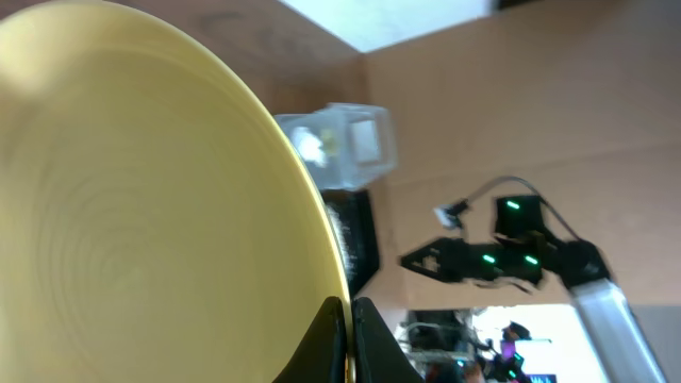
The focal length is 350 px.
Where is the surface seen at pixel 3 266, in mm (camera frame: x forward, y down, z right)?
(160, 35, -158)

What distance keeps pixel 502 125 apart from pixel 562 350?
1940 mm

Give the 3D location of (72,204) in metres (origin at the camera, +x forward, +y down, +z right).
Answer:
(0.162, 0.006, -0.128)

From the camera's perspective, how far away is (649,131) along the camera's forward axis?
81.0 cm

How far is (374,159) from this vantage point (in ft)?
2.61

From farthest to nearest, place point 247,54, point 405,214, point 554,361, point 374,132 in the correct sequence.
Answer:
point 554,361 > point 405,214 > point 374,132 > point 247,54

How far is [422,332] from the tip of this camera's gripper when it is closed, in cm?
262.6

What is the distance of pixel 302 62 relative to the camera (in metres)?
0.67

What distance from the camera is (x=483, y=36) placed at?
0.92 meters

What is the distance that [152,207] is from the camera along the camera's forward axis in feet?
0.52

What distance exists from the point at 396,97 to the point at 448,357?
1.97m

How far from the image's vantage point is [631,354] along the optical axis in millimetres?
430

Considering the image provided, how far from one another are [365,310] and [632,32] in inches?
41.76

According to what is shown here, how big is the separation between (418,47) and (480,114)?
26.1cm

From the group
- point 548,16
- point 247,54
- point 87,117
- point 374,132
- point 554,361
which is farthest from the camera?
point 554,361

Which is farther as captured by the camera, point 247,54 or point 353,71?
point 353,71

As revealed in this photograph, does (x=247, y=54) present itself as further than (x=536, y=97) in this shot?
No

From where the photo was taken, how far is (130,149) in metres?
0.16

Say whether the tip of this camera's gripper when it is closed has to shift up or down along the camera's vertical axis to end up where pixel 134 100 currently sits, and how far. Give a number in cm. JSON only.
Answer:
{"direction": "up", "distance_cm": 7.4}

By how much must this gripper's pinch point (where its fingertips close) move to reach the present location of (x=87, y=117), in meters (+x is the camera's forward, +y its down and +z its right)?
(0.060, -0.068, -0.115)

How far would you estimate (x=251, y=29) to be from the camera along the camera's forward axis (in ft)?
1.73

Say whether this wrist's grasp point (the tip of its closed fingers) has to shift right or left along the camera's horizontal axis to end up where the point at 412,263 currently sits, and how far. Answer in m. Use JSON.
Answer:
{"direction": "right", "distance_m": 0.110}

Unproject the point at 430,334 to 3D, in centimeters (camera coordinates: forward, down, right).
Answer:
(244.6, 101.2, 61.9)

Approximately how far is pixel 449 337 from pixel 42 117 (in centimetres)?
261.9

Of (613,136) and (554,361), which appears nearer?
(613,136)

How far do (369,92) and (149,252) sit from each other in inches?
37.99

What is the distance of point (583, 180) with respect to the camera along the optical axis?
875 mm
